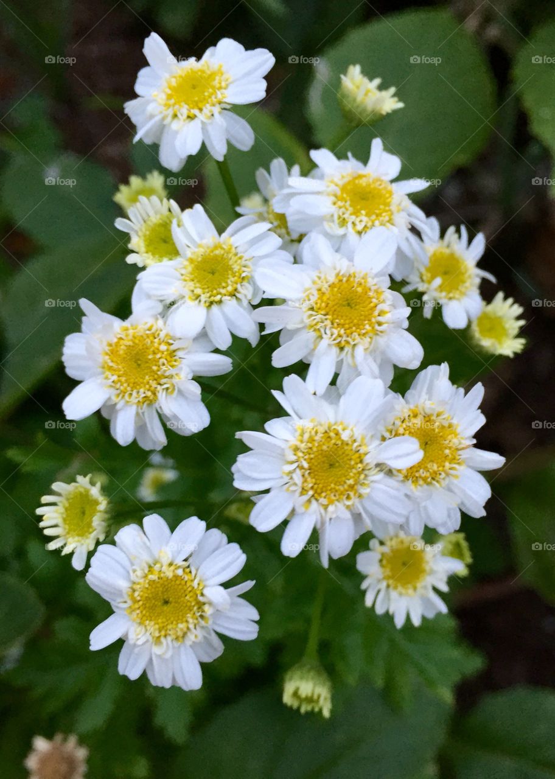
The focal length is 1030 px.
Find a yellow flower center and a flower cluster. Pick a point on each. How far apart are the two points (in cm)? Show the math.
Yellow flower center: at (140, 363), depth ≈ 12.7 cm
Flower cluster: at (327, 411), depth ≈ 12.3 cm
Difference in the image plane ≈ 2.4 cm
Depth difference = 12.7 - 12.3 = 0.4 cm
Distance = √(difference in the image plane² + depth difference²) = √(2.4² + 0.4²) = 2.4 cm
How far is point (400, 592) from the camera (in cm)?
14.2
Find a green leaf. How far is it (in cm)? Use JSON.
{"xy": [420, 87], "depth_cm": 18.4}
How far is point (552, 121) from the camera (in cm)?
16.9
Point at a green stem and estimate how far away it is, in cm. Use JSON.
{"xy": [316, 618], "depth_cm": 14.0}
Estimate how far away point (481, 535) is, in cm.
20.7
